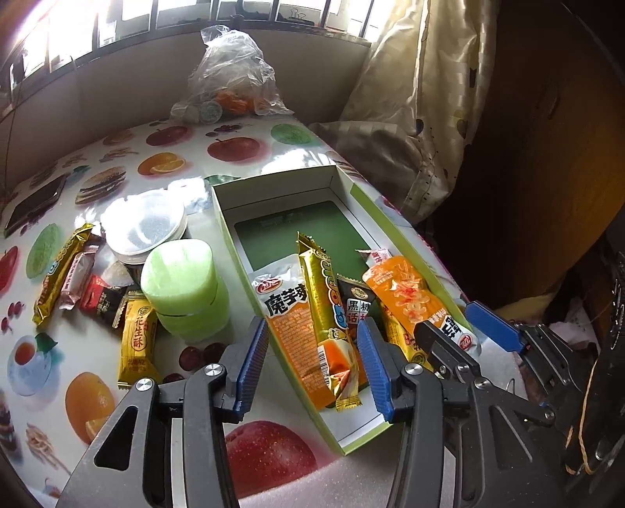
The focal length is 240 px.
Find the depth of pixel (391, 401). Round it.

6 cm.

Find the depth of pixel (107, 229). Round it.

13 cm.

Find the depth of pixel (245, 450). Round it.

12 cm.

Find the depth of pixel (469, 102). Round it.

40 cm.

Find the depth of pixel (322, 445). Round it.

13 cm.

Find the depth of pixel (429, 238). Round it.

71 cm.

